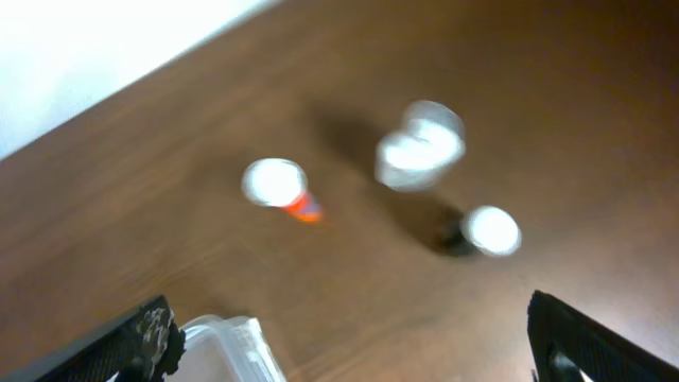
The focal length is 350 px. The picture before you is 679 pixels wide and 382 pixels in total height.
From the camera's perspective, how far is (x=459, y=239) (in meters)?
0.350

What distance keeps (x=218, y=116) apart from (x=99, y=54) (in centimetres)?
14.3

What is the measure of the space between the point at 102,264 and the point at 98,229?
4.1 centimetres

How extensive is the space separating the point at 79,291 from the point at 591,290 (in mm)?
541

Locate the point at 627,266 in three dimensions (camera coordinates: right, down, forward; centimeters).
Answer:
(28.7, 7.6, 33.6)

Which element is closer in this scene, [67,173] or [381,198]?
[381,198]

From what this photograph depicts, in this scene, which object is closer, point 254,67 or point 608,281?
point 608,281

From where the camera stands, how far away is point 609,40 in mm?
386

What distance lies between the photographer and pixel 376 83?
0.401 meters

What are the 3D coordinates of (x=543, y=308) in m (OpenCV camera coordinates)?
(0.050, 0.029, 0.083)

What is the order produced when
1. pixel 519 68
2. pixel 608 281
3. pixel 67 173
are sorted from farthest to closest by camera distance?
pixel 67 173 > pixel 519 68 > pixel 608 281

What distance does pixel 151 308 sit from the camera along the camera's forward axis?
82 millimetres

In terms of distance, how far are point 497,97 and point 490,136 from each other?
0.156 feet

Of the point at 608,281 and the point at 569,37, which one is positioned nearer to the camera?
the point at 608,281

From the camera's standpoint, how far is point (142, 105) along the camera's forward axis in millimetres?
427

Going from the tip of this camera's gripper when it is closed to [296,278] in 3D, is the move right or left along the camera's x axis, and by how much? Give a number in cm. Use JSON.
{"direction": "left", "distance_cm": 4.2}

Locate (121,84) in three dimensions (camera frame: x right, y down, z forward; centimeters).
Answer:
(-27.2, -13.3, 43.1)

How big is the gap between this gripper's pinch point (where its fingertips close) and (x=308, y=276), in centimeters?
27.4

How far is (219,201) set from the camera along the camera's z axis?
0.388 metres

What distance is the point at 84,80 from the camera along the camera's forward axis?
40.0 centimetres

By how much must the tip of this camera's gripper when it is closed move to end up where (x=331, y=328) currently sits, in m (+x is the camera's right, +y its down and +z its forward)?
(-0.005, 0.106, 0.254)

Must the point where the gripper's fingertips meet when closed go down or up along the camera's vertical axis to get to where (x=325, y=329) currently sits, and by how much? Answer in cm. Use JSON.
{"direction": "down", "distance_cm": 10.7}

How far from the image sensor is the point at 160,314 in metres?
0.083

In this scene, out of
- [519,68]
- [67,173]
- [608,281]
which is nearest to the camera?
[608,281]

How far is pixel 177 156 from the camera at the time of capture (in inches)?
15.99

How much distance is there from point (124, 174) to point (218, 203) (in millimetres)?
125

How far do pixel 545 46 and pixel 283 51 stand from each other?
30.7 centimetres
